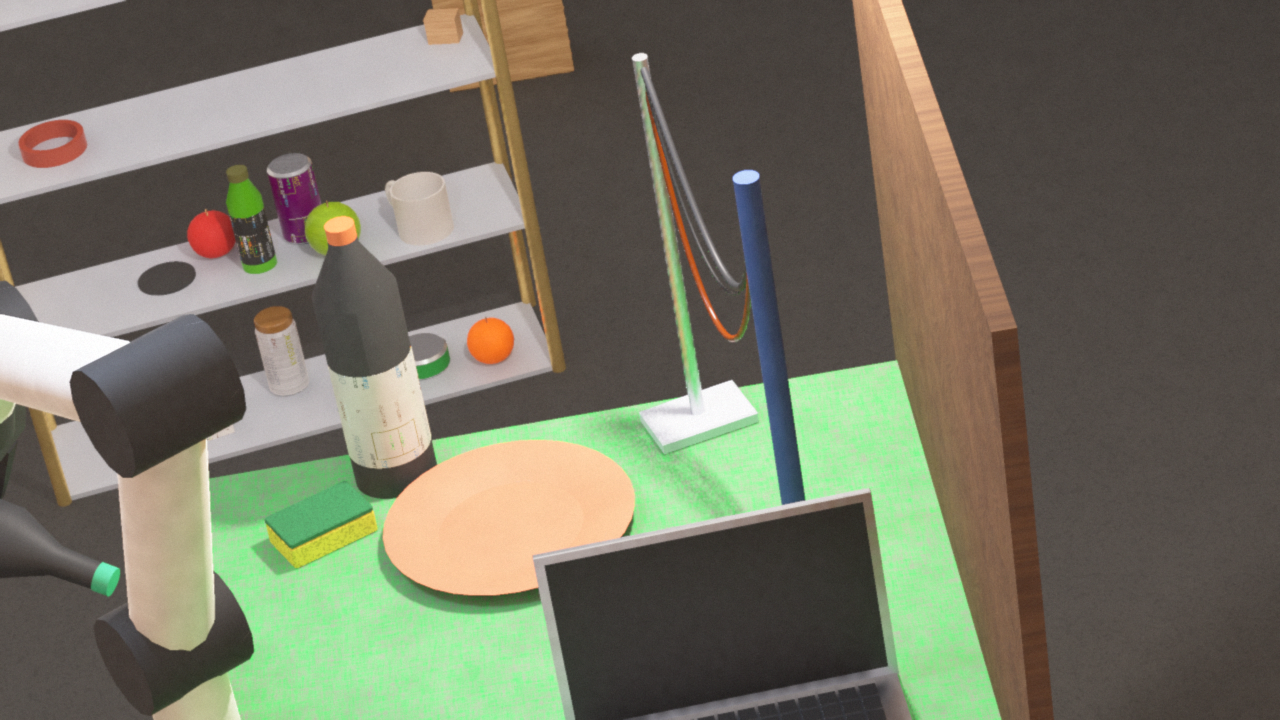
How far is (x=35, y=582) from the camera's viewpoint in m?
4.497

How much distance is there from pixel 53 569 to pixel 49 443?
1.446m

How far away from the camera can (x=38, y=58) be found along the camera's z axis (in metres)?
5.870

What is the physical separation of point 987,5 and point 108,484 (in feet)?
5.948

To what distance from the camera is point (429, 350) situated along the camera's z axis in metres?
4.771

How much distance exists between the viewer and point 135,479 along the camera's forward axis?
8.541ft

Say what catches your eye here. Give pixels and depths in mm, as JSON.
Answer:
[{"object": "sponge", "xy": [321, 524], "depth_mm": 3225}, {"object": "plate", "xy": [504, 514], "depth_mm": 3241}]

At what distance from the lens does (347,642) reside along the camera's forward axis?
10.200 ft

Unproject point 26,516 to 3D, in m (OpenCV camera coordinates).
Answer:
(-0.616, 0.157, 3.176)

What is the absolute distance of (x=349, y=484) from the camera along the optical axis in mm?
3276

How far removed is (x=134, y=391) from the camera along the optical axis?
99.00 inches

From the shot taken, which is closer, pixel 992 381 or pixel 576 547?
pixel 992 381

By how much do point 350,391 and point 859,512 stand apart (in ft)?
2.049

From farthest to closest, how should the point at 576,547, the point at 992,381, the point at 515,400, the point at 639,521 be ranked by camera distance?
the point at 515,400, the point at 639,521, the point at 576,547, the point at 992,381

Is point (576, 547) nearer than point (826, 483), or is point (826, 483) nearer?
point (576, 547)

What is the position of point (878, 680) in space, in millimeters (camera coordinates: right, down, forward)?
(221, 297, 2927)

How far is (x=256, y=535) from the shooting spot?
3.280 metres

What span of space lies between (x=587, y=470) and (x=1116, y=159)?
198.1 cm
